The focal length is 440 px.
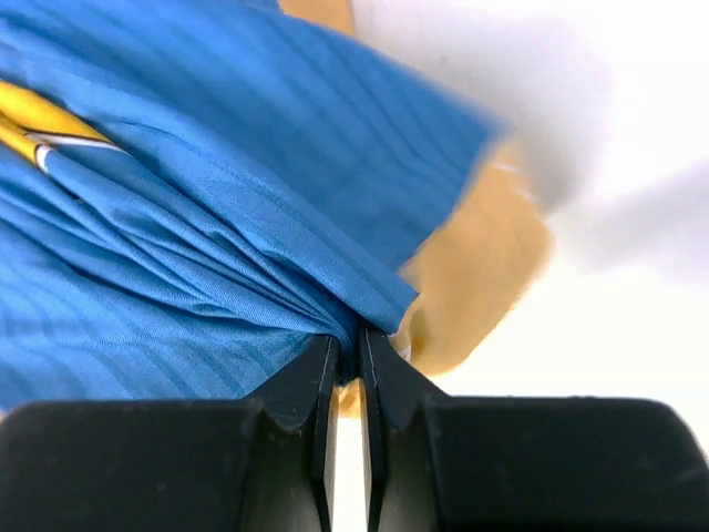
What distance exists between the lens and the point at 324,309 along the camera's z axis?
0.120m

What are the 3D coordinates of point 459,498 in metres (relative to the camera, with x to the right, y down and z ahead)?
(0.007, 0.016, 0.029)

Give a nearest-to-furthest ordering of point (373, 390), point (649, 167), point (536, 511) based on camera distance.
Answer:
1. point (536, 511)
2. point (373, 390)
3. point (649, 167)

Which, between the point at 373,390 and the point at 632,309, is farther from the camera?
the point at 632,309

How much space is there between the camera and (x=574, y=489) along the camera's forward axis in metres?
0.029

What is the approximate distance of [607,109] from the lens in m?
0.255

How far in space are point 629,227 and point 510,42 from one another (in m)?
0.137

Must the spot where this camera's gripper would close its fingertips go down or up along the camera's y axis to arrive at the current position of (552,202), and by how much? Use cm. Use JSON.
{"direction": "up", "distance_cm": 5.9}

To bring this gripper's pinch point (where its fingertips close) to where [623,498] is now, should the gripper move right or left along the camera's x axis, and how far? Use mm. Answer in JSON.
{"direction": "right", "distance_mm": 21}

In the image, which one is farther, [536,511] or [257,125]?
[257,125]

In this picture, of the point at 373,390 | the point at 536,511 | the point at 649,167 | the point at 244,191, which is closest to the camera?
the point at 536,511

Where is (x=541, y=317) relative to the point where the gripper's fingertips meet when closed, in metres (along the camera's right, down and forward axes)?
(0.133, 0.018, 0.149)

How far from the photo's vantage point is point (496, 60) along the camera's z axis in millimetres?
277

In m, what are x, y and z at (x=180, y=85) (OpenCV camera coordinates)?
(-0.056, -0.058, 0.140)

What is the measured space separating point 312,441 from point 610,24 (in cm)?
28.8

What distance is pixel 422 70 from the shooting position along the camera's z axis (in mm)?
301

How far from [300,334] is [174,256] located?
1.68 inches

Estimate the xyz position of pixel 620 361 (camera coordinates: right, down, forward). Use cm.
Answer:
(17.5, 6.3, 28.1)

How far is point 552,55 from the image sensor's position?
0.263 meters

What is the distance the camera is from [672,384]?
0.269 meters

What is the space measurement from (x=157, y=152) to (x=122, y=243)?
0.029 metres

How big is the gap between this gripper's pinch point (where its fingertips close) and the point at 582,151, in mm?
205

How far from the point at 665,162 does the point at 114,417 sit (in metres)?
0.300

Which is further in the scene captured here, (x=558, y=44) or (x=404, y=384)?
(x=558, y=44)

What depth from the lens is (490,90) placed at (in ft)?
0.929

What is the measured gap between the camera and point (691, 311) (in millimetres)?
257

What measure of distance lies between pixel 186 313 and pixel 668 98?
27.4cm
